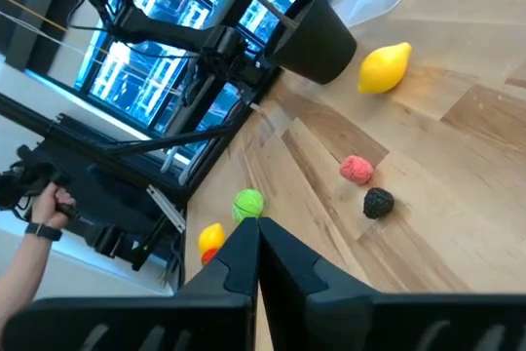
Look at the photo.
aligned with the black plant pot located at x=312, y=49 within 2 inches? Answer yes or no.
no
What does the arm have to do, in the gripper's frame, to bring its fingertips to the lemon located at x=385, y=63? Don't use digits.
right six inches, up two inches and forward ten inches
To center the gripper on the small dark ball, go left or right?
right
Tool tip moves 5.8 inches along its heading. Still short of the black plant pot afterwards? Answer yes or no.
yes
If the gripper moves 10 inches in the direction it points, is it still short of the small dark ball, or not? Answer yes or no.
no
